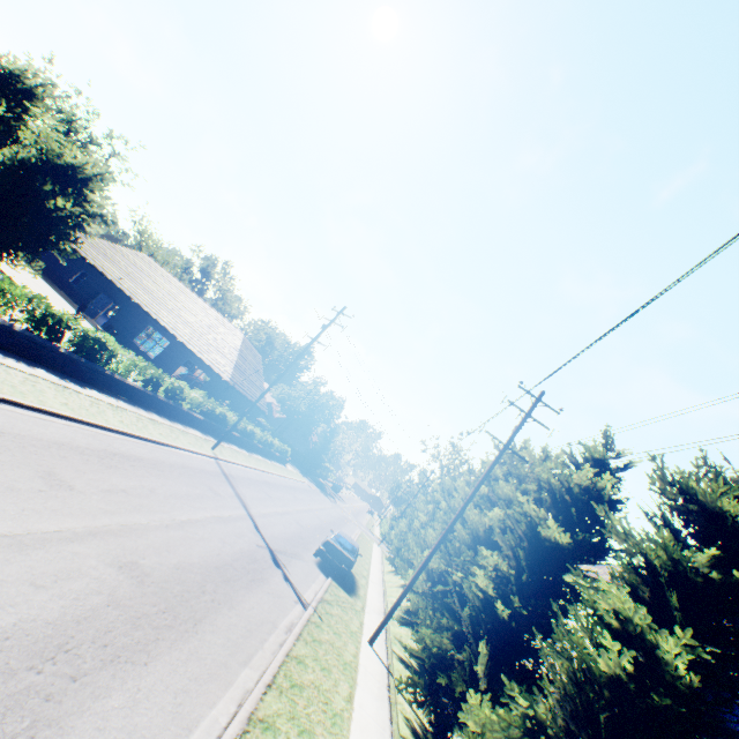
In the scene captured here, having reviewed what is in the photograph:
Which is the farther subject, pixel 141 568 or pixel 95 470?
pixel 95 470

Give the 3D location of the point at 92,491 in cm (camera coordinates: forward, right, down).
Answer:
(851, -637, 280)

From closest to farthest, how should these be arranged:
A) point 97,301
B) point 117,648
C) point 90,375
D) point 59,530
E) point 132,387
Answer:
point 117,648 < point 59,530 < point 90,375 < point 132,387 < point 97,301

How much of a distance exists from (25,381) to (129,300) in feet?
82.4

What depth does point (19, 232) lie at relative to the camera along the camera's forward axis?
11.0 m

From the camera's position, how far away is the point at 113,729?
441cm

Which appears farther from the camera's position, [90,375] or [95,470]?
[90,375]

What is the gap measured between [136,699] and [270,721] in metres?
2.48

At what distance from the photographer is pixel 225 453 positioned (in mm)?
23641

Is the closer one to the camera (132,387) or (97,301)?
(132,387)

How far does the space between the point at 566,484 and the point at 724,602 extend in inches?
253

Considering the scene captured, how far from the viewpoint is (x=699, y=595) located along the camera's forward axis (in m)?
6.04

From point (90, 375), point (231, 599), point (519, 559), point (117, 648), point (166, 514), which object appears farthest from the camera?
point (90, 375)

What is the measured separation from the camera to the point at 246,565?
446 inches

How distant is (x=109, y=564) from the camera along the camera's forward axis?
268 inches

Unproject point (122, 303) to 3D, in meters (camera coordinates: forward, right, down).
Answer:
(32.22, -21.50, -5.79)

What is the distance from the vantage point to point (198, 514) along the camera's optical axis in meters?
11.9

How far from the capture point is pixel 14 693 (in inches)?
156

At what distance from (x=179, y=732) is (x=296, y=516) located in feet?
62.7

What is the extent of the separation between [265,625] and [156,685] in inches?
163

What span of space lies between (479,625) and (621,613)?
6.60 m

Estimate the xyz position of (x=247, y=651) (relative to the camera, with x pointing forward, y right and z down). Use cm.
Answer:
(766, -253, 585)

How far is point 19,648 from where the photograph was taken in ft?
14.4
